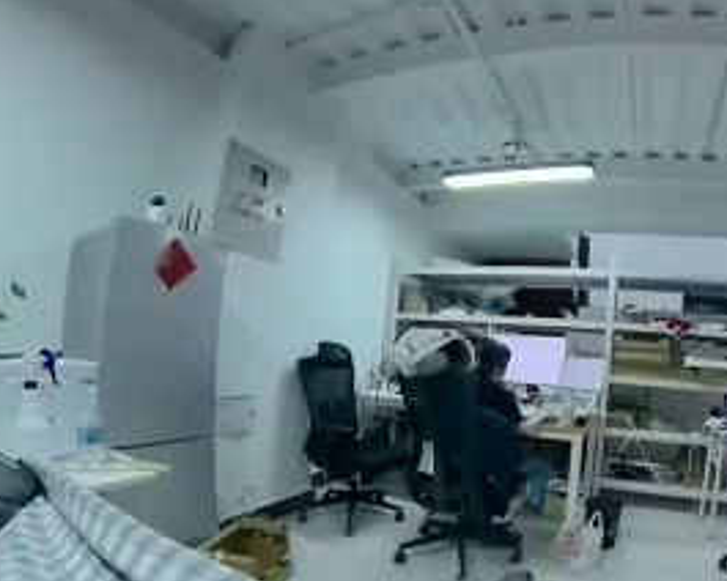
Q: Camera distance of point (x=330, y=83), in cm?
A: I'd estimate 270 cm.
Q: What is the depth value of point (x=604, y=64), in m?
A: It's about 2.06 m away.
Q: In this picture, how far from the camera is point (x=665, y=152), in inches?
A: It's roughly 103 in from the lens.
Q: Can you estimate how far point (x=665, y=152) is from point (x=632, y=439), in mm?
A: I get 2317 mm.
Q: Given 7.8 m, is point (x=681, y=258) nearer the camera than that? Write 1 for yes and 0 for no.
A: 1
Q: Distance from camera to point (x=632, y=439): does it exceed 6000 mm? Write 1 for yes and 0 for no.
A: 0
